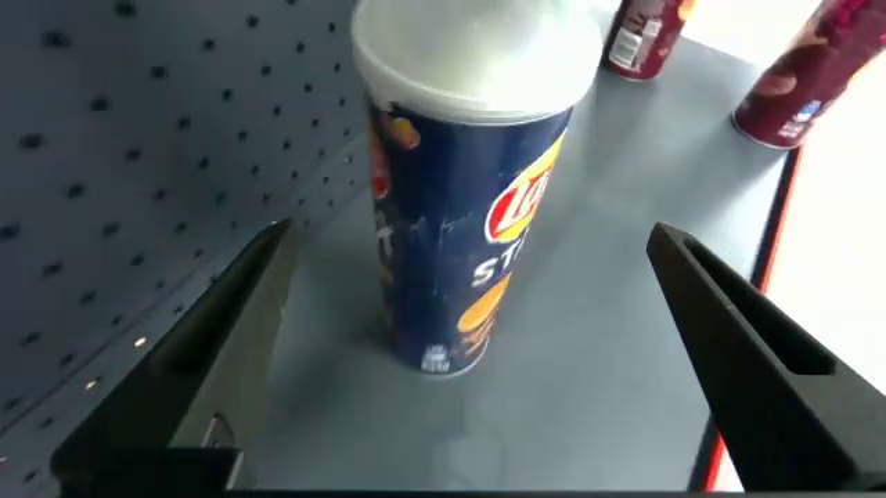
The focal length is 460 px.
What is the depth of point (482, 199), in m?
0.147
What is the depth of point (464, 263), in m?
0.177
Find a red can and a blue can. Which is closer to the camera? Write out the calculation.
Red can: pixel (838, 42), depth ≈ 35.6 cm
Blue can: pixel (460, 173), depth ≈ 13.8 cm
Comparison: 13.8 < 35.6
Answer: blue can
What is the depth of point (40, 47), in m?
0.161
